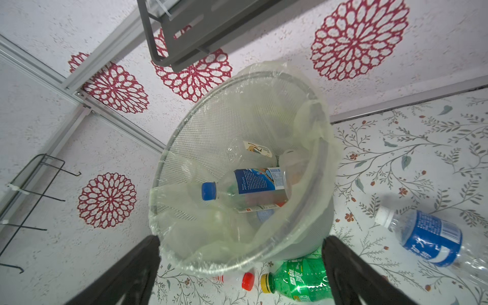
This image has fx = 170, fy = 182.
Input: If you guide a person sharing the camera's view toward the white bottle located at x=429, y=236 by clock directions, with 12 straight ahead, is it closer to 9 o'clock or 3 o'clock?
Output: 3 o'clock
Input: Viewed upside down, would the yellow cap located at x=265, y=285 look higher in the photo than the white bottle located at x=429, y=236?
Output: yes
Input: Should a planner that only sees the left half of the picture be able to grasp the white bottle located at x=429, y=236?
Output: no
